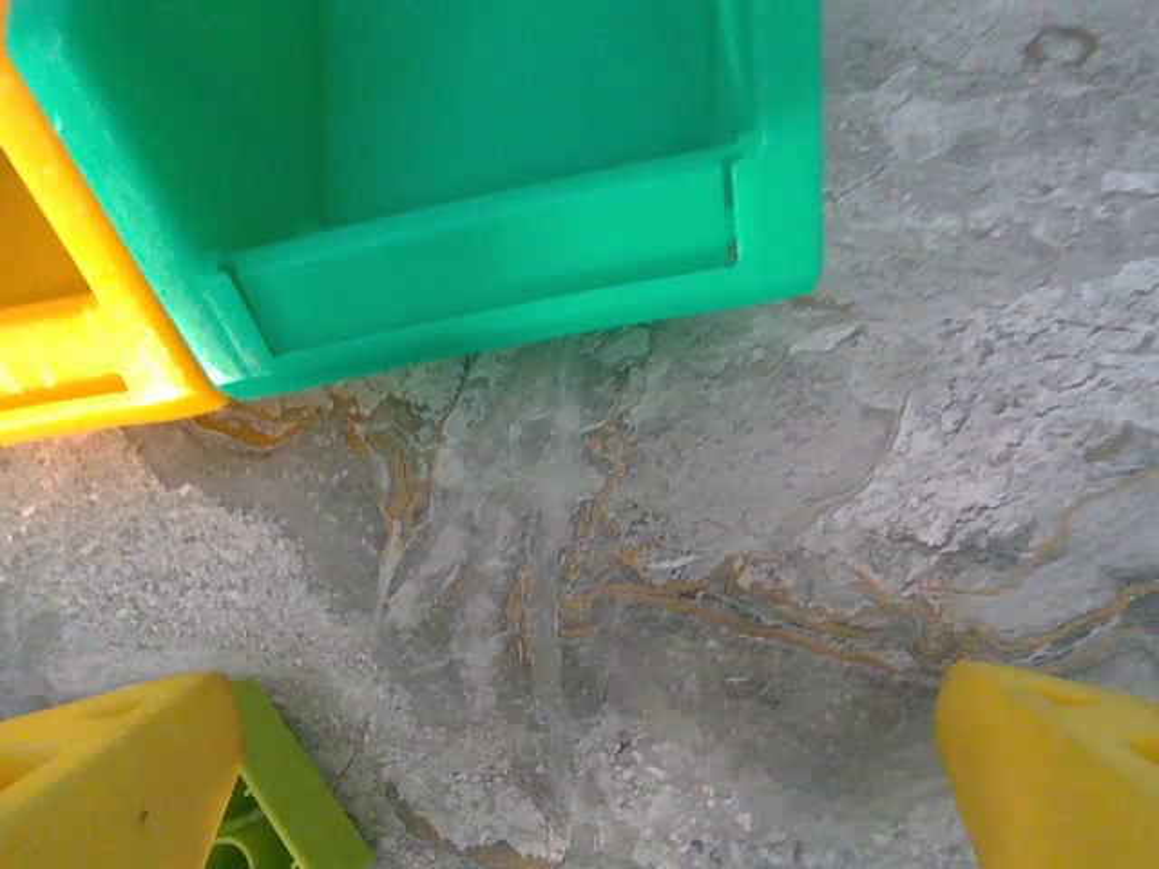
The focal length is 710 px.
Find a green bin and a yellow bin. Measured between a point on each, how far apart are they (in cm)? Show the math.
Green bin: at (352, 189), depth ≈ 18.3 cm
Yellow bin: at (95, 357), depth ≈ 14.1 cm
Offset across the image ≈ 6.2 cm
Depth offset = 18.3 - 14.1 = 4.2 cm
Straight-line distance = √(offset across the image² + depth offset²) = √(6.2² + 4.2²) = 7.5 cm
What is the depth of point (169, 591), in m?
0.17
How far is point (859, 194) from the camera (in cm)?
15.9
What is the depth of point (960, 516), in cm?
14.0
